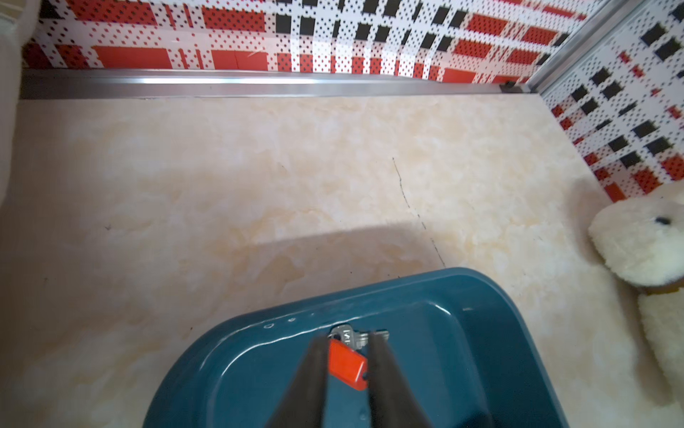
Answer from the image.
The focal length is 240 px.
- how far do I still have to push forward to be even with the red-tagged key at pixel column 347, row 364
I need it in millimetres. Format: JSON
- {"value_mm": 56}
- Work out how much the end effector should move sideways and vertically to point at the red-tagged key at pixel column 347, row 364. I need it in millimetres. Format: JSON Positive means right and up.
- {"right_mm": 2, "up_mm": -98}
